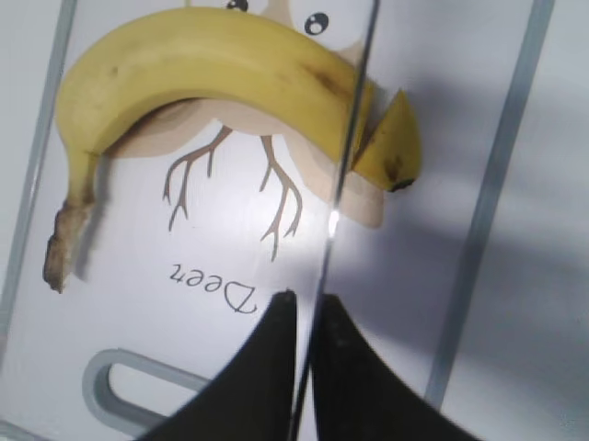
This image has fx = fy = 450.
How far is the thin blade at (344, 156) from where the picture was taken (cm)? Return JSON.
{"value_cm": 18.3}

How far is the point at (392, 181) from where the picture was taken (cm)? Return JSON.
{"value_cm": 18.4}

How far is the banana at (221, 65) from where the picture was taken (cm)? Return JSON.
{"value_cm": 18.5}

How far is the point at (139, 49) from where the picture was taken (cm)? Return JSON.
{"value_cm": 18.9}

